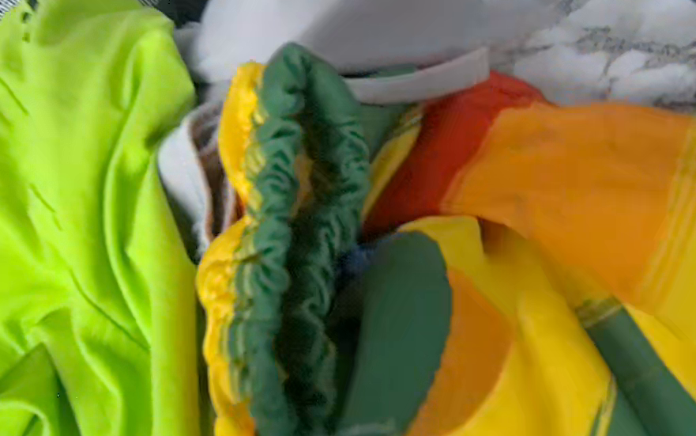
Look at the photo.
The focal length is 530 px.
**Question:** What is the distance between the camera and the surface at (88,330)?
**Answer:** Roughly 24.0 centimetres

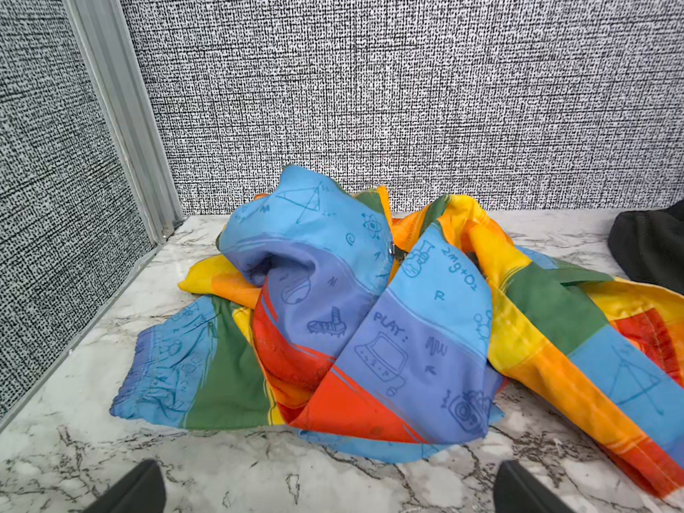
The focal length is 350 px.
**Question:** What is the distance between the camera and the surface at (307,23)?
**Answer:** Roughly 42.8 centimetres

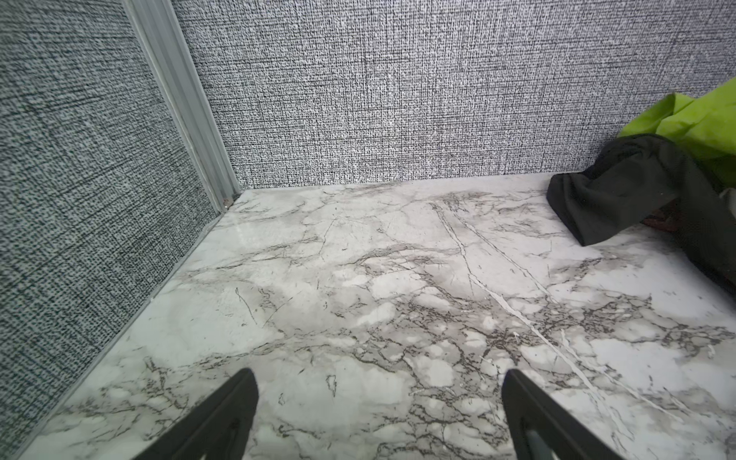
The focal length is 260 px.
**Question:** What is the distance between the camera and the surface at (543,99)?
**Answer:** Roughly 45.7 centimetres

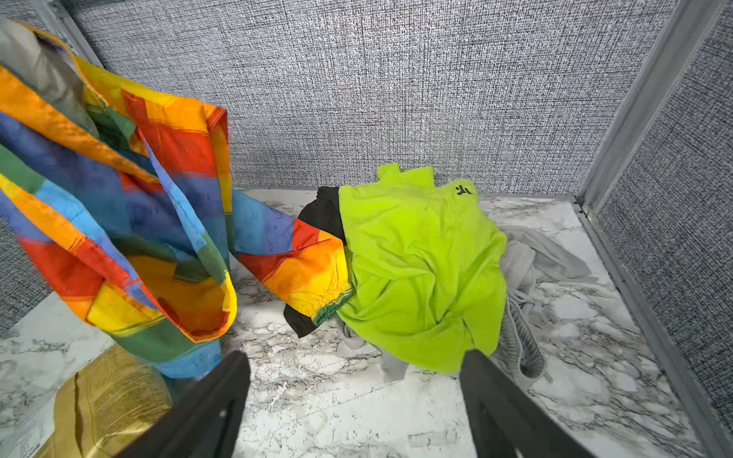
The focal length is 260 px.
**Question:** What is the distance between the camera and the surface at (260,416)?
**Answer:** Roughly 35.0 centimetres

